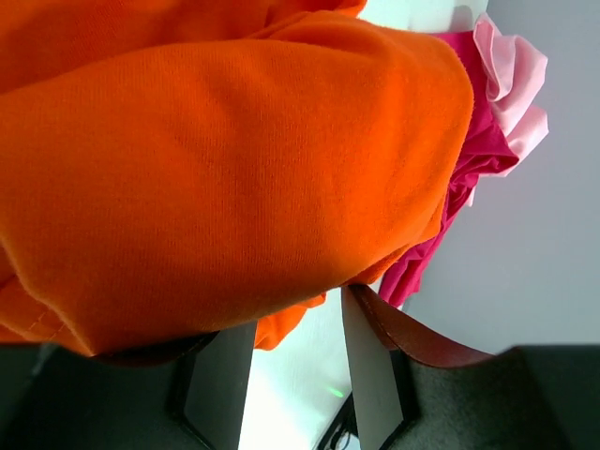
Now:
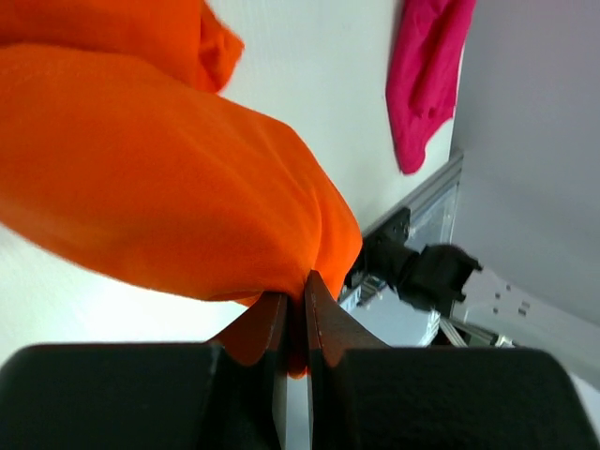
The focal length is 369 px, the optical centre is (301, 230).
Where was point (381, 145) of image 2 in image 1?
hidden
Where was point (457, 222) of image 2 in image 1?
hidden
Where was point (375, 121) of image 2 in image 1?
hidden
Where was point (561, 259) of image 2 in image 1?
hidden
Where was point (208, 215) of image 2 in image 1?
out of view
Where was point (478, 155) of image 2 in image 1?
[424, 300]
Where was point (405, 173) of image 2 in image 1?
hidden
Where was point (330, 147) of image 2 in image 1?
[338, 362]
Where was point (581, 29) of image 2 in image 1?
[505, 239]
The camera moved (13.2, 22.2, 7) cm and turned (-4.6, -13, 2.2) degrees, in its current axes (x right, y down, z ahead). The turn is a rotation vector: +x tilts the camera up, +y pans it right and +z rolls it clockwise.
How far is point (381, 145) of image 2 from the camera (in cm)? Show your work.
Same point in image 1: hidden, so can't triangulate
Estimated depth ≈ 47.8 cm
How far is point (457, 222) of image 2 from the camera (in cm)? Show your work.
Same point in image 1: hidden, so can't triangulate
Estimated depth ≈ 79.2 cm
